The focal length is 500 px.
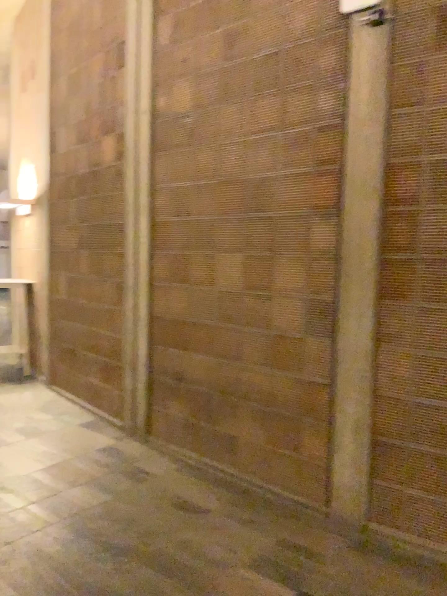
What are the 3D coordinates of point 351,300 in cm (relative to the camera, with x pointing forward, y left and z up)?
(280, -72, -2)

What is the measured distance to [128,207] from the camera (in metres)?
4.10

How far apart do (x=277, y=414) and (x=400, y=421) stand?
0.81 metres

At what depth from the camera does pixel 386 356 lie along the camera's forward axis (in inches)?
107

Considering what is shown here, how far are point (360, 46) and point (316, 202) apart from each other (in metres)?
0.86

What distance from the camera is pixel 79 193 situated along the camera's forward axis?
4.99 metres

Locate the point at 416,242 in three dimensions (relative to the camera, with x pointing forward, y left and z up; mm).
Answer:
(2596, -1003, 282)

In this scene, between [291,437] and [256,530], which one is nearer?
[256,530]

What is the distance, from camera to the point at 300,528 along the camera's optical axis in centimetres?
283

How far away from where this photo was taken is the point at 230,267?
134 inches

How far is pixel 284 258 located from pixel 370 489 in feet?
4.69

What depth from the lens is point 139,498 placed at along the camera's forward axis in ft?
10.2

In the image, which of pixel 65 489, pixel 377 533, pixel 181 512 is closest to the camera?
pixel 377 533

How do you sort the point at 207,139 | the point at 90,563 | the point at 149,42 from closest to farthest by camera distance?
the point at 90,563 < the point at 207,139 < the point at 149,42

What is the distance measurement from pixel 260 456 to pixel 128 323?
5.26 ft

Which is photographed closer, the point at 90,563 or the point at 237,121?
the point at 90,563

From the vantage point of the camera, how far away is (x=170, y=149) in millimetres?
3768

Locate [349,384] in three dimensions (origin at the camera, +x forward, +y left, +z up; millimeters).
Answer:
(2828, -709, -500)

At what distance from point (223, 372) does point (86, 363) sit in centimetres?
195

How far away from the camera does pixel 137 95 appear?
4008 millimetres

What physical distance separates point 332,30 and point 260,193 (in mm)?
1004

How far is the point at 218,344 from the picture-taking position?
3.51 m

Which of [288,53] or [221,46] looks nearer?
[288,53]
